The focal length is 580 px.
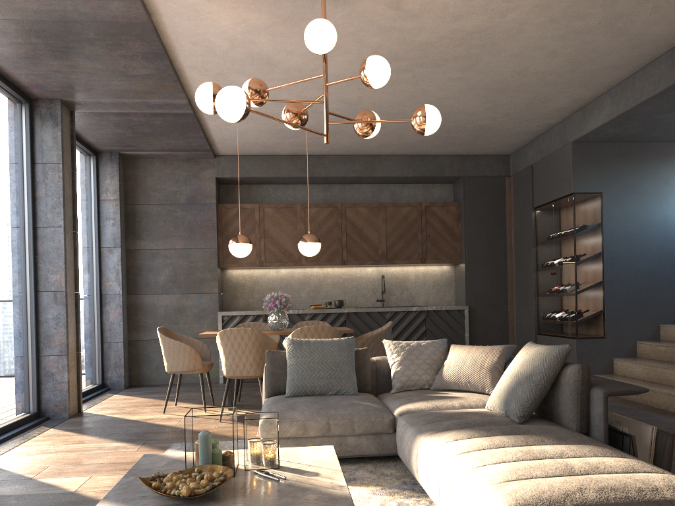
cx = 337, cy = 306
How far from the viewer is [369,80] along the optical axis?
3.49 metres

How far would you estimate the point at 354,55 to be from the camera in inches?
187

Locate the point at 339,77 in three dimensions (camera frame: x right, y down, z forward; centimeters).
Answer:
(2, -206, 522)

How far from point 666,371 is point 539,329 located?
76.1 inches

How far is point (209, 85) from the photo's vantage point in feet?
11.5

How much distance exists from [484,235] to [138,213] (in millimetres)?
4714

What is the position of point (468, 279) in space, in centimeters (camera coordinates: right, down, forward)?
(182, -37, 809)

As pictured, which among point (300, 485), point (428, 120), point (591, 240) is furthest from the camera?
point (591, 240)

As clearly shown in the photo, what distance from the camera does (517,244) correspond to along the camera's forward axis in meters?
7.95

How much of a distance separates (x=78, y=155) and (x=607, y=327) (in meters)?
6.35

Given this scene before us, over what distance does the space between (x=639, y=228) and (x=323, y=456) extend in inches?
213

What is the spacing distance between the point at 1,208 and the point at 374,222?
467 centimetres

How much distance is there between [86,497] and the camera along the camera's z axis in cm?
318

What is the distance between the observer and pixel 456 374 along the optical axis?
13.5 ft

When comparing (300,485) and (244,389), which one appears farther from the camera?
(244,389)

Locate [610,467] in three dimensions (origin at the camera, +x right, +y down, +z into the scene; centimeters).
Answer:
(104, 62, 223)

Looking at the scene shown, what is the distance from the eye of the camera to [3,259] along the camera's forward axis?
4.89 m

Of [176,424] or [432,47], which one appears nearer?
[432,47]

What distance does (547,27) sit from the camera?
4354 mm

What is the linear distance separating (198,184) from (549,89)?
4481 millimetres

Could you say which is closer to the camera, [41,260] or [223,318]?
[41,260]

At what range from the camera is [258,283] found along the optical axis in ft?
27.3

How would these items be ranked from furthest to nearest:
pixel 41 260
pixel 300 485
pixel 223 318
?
pixel 223 318 > pixel 41 260 > pixel 300 485
